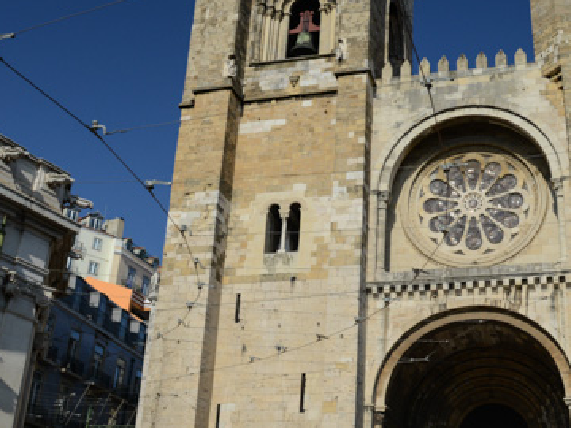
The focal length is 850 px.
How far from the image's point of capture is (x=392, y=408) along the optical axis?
2181 centimetres

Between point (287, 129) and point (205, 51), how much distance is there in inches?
143

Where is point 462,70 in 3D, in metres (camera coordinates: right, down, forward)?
(4.92, -3.99, 23.48)

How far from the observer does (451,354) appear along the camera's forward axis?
2258 centimetres

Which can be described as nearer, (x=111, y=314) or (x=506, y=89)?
(x=506, y=89)

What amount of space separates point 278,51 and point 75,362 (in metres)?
17.7

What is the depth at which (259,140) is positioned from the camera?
24249 millimetres

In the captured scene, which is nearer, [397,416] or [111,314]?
[397,416]

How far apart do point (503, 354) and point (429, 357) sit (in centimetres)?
203

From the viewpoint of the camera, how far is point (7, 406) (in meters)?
14.2

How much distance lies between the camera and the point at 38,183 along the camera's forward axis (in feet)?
52.2

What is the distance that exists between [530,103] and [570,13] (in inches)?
104

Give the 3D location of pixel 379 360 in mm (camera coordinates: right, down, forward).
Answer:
(2315, 3584, 20693)

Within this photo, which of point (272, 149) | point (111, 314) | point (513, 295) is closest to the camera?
point (513, 295)

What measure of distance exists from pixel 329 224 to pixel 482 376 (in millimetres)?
6054

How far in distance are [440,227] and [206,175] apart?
6486 mm

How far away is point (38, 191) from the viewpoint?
15.8 meters

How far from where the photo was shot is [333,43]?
25.3 meters

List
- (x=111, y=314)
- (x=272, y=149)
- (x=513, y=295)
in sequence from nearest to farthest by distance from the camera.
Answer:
(x=513, y=295)
(x=272, y=149)
(x=111, y=314)

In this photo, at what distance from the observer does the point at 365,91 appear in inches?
921

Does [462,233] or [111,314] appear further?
[111,314]

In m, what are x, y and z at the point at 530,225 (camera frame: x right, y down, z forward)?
(6.41, 0.31, 21.91)

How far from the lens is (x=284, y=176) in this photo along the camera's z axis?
23.4 metres
